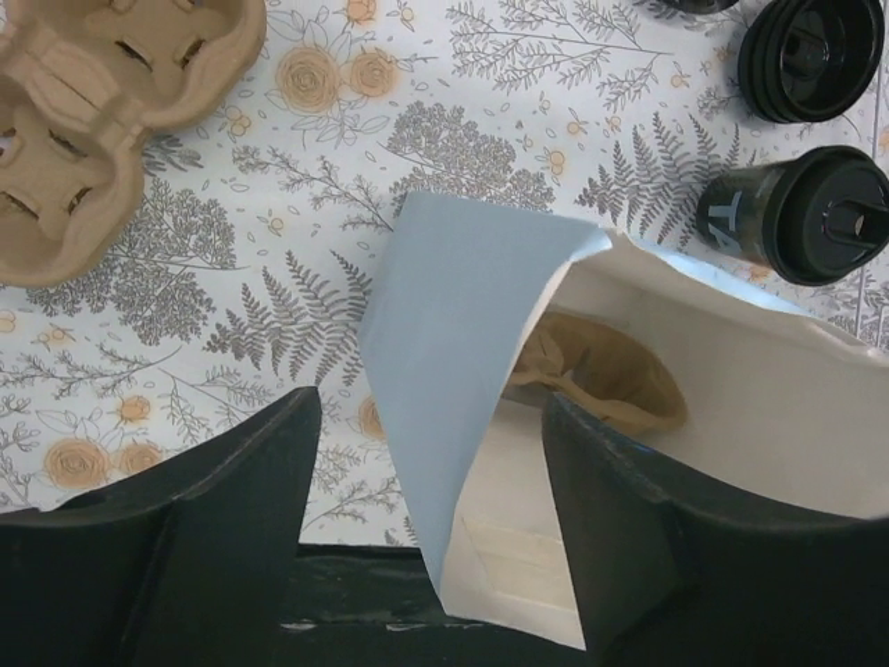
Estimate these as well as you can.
To back off from the black coffee cup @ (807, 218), should the gripper head right or left in the camera's view?
Answer:
Left
To tow the paper bag @ (782, 389) closer to the centre of the photo, which side of it should the rope be tied to, right or left?
Answer:
Left
Holding the black coffee cup still, which way must the gripper be shifted, right or left as the camera sees it, to end up at the black coffee cup?
Answer:
Right
